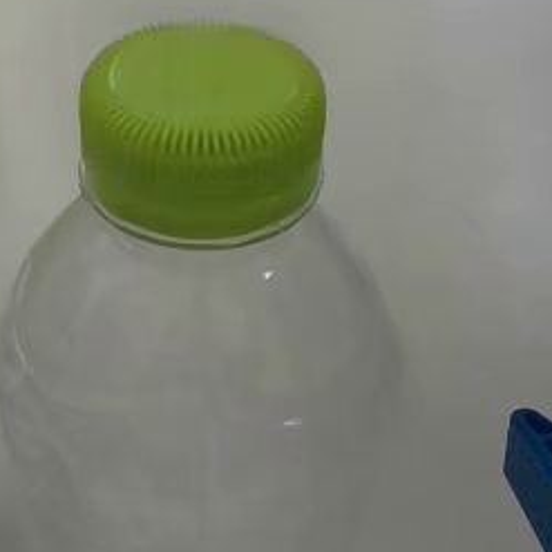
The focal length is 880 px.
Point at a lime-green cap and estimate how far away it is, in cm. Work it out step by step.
Location: (170, 130)
Edge pixels: (81, 132), (322, 132)
Apparent span = 322 - 81 = 241 px
True span ≈ 3.0 cm
Distance from the camera = focal length × true span / apparent span = 880 × 3.0 / 241 = 11.0 cm
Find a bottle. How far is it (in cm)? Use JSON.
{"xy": [193, 398], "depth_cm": 11.6}
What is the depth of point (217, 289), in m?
0.111
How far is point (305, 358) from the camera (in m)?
0.118
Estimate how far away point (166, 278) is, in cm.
11.0
